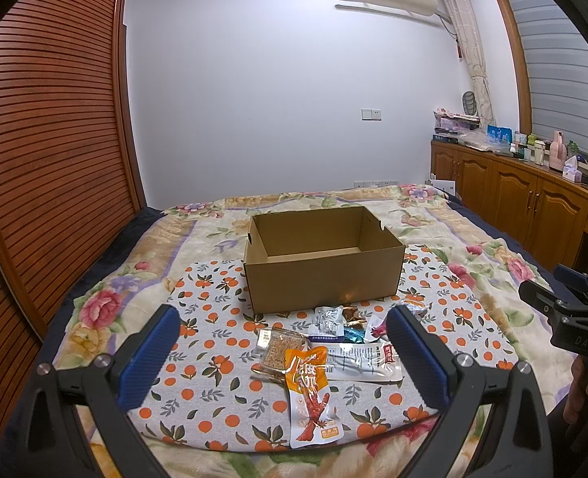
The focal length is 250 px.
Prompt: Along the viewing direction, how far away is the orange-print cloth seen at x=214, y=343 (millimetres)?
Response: Roughly 415 mm

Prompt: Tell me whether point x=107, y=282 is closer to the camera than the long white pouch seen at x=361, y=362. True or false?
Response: False

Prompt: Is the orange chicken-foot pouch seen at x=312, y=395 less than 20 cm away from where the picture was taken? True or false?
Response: False

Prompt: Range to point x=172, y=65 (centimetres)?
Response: Roughly 143.9 cm

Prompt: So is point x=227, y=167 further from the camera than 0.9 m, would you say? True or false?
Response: True

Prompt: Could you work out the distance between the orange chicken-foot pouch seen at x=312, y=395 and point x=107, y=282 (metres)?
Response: Roughly 0.552 m

